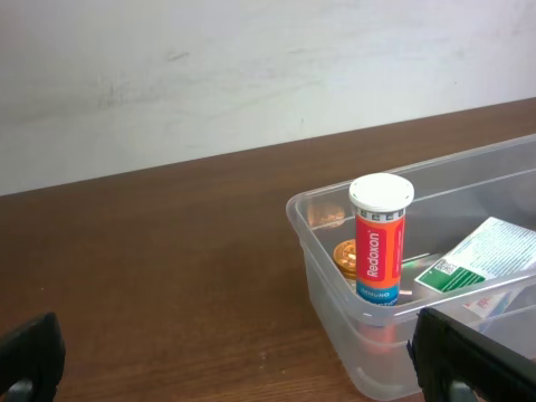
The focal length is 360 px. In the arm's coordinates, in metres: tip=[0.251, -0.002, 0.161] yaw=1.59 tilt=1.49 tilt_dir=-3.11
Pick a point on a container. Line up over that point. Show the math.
Container: at (497, 180)
Spot straight below the gripper: below the picture
Offset right in the picture ~ 0.212 m
Offset up in the picture ~ 0.216 m
Picture right, in the arm's axes = (cos(yaw), sin(yaw)) = (cos(1.59), sin(1.59)) = (-0.019, 1.000)
Picture up, in the arm's axes = (-sin(yaw), cos(yaw)) = (-1.000, -0.019)
Move = offset right * picture right + offset up * picture up = 0.212 * (-0.019, 1.000) + 0.216 * (-1.000, -0.019) = (-0.220, 0.208) m
Goal = tip + move = (0.251, -0.002) + (-0.220, 0.208) = (0.031, 0.206) m
Distance to move = sqrt((-0.220)**2 + 0.208**2) = 0.303 m
Already lined up (within 0.02 m)? 0.303 >= 0.02, so no
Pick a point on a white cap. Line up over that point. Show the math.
White cap: at (380, 191)
Spot straight below the gripper: below the picture
Offset right in the picture ~ 0.076 m
Offset up in the picture ~ 0.116 m
Picture right, in the arm's axes = (cos(yaw), sin(yaw)) = (cos(1.59), sin(1.59)) = (-0.019, 1.000)
Picture up, in the arm's axes = (-sin(yaw), cos(yaw)) = (-1.000, -0.019)
Move = offset right * picture right + offset up * picture up = 0.076 * (-0.019, 1.000) + 0.116 * (-1.000, -0.019) = (-0.117, 0.074) m
Goal = tip + move = (0.251, -0.002) + (-0.117, 0.074) = (0.134, 0.072) m
Distance to move = sqrt((-0.117)**2 + 0.074**2) = 0.138 m
Already lined up (within 0.02 m)? 0.138 >= 0.02, so no
